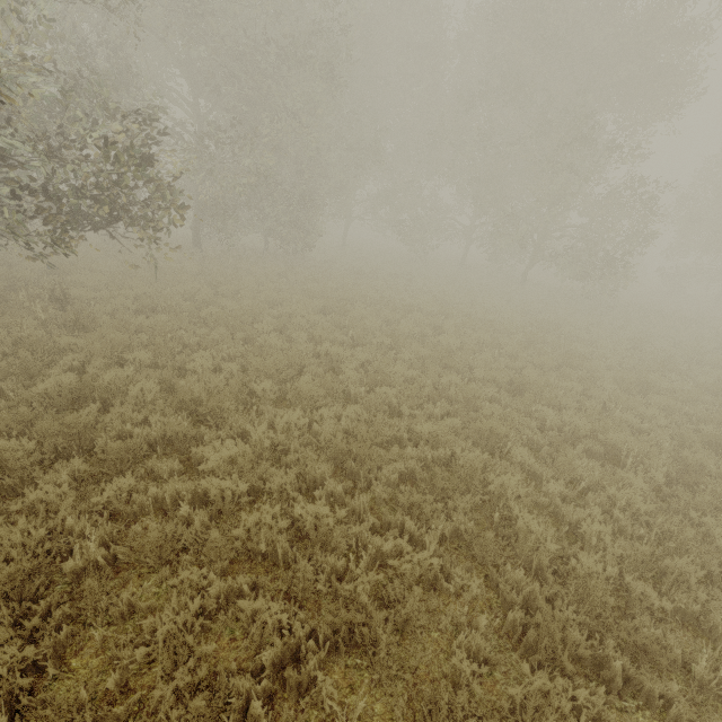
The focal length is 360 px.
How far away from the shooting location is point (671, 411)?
865cm

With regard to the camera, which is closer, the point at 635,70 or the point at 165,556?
the point at 165,556

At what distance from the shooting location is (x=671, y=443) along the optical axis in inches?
282

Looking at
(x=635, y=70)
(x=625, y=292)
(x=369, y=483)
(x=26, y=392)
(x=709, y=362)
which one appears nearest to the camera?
(x=369, y=483)

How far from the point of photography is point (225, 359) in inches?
343

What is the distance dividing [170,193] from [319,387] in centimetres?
640

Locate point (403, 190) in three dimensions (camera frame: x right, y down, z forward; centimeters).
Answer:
(292, -1178, 2488)

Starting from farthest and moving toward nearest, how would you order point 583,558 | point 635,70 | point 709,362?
point 635,70 → point 709,362 → point 583,558

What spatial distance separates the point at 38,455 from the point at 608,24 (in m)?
24.2

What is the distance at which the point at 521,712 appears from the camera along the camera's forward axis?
3096mm

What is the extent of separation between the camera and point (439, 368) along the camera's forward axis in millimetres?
9328

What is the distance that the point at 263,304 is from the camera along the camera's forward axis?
1296 centimetres

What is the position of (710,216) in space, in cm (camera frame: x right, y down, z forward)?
(2280, -947, 2358)

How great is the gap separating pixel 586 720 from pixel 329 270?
64.3 feet

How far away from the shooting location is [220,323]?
1022cm

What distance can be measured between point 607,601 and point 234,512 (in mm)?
4354

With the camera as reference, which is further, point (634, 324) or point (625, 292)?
point (625, 292)

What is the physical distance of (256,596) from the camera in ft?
12.6

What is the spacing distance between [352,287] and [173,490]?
12.8 meters

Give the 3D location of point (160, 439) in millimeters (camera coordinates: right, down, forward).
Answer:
(-3092, 1211, 5574)

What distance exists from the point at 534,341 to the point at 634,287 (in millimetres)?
26402

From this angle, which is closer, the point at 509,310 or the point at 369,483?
the point at 369,483

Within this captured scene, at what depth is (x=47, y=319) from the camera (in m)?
8.92
